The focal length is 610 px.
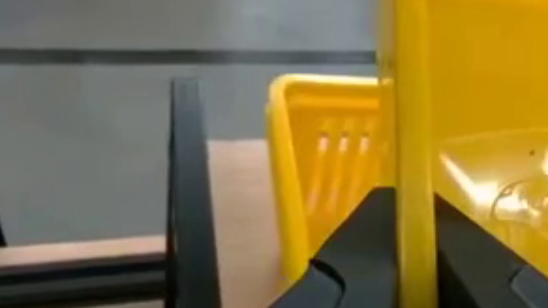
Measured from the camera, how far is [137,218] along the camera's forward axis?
4.865 ft

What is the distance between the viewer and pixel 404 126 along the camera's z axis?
0.315ft

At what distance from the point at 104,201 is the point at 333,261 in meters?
1.485

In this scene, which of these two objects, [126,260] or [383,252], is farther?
[126,260]

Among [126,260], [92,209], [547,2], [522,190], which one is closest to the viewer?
[522,190]

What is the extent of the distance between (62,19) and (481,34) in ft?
6.415

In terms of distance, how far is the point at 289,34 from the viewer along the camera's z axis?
2104 millimetres

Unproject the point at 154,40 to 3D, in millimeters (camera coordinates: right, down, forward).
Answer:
(-371, -362, 1971)

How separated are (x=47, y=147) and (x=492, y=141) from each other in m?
1.540

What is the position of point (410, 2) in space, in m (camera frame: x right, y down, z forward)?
(0.025, -0.028, 0.108)

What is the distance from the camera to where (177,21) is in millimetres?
2064

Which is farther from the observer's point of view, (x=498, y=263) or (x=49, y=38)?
(x=49, y=38)

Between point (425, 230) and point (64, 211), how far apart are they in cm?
147.7

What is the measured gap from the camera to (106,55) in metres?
1.888

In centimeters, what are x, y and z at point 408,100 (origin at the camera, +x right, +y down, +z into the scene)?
(2.2, -0.9, 9.8)

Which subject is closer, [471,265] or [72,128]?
[471,265]

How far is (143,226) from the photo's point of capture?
1.466 m

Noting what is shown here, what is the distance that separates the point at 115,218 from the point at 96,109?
1.263 feet

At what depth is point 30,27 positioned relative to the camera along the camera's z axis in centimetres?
193.7

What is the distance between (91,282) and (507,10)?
271mm

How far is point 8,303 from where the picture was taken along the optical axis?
0.357m

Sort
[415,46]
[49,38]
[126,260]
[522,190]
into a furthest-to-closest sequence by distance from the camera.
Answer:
[49,38] → [126,260] → [522,190] → [415,46]

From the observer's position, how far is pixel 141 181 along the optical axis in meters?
1.563
